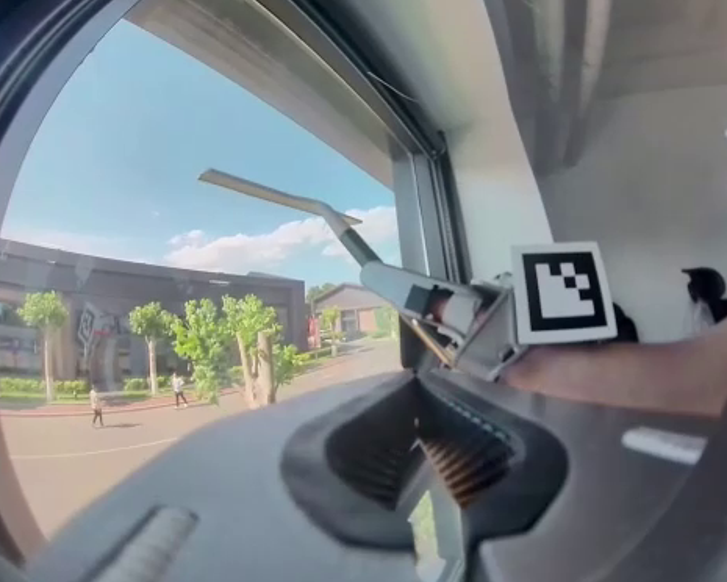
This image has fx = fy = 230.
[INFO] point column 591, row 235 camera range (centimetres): 104
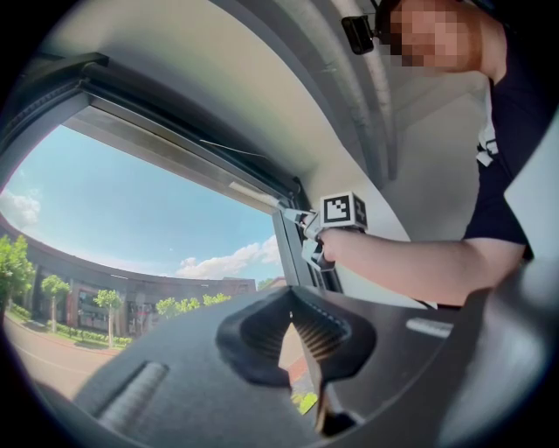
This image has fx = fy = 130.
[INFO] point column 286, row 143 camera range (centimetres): 46
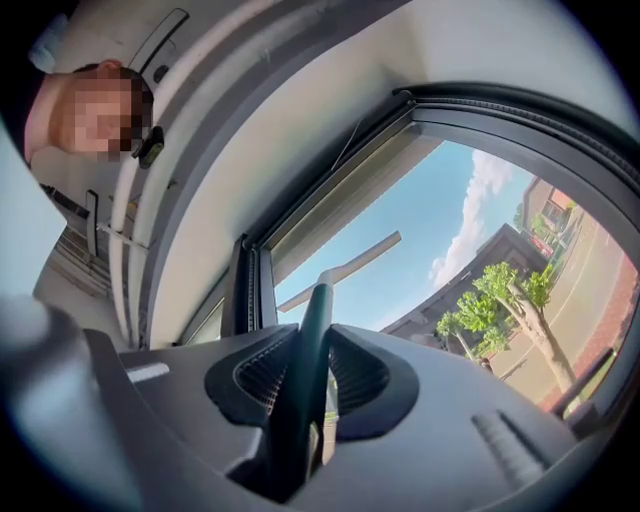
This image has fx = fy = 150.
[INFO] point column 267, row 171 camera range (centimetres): 49
